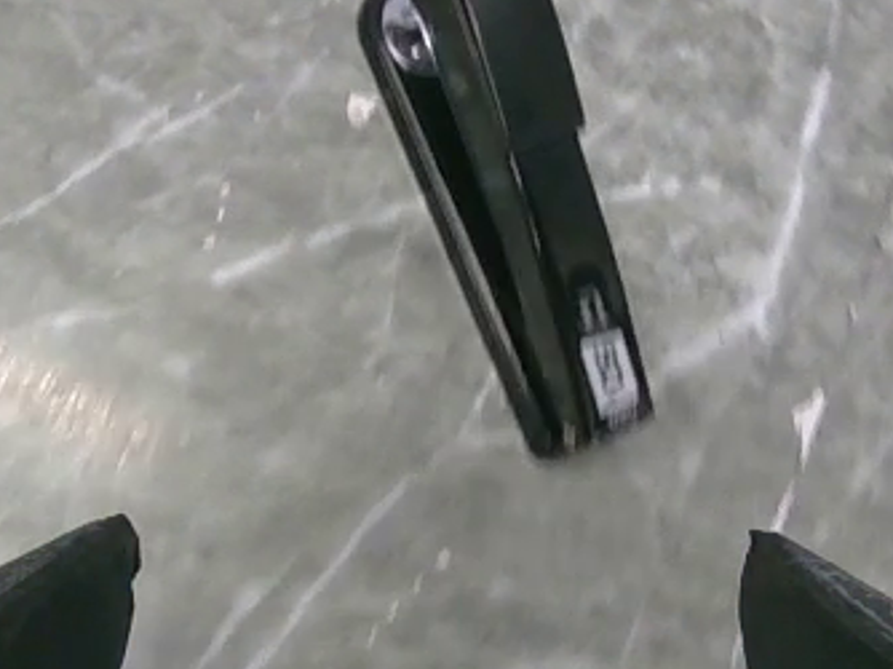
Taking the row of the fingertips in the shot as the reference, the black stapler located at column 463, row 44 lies above it.
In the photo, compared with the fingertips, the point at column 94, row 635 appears lower.
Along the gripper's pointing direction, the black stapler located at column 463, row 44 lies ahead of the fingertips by 162 mm.
